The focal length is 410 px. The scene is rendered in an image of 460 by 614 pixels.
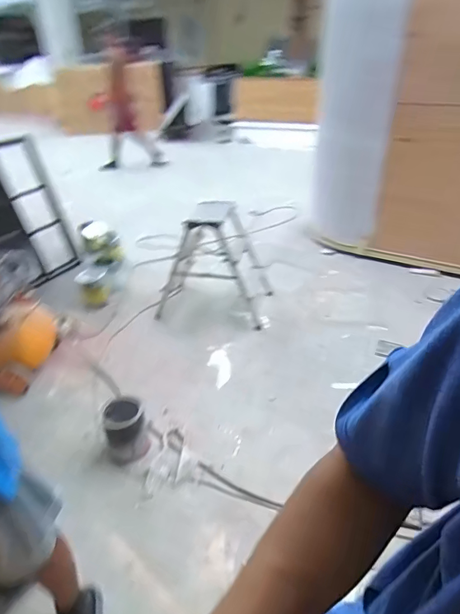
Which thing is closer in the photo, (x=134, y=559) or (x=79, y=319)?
(x=134, y=559)

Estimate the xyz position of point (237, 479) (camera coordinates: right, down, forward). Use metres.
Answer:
(0.028, 0.633, 1.506)

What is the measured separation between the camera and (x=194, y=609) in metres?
1.18

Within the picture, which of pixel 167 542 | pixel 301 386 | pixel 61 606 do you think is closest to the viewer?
pixel 61 606

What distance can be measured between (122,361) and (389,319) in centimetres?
148.3

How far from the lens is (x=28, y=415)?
163.9cm

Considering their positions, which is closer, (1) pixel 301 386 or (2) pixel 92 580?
(2) pixel 92 580

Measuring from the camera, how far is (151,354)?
87.51 inches

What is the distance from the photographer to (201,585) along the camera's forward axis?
1233mm

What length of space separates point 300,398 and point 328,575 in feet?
5.24

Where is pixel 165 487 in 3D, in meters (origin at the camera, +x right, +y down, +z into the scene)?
(-0.233, 0.654, 1.492)

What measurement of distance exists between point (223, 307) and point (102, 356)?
708 mm

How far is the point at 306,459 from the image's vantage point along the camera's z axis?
1.64 metres

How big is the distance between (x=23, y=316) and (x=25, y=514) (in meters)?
1.24

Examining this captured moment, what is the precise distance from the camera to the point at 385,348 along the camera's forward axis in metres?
2.10

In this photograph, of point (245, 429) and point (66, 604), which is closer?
point (66, 604)

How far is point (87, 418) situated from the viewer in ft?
5.67

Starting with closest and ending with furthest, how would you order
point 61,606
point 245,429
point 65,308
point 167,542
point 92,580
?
point 61,606 < point 92,580 < point 167,542 < point 245,429 < point 65,308

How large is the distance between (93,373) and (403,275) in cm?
199.7

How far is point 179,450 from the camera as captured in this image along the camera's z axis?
1.61 metres

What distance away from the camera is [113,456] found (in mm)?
1605

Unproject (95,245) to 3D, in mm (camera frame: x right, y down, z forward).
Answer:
(-923, -424, 2816)

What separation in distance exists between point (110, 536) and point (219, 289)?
125.3 cm
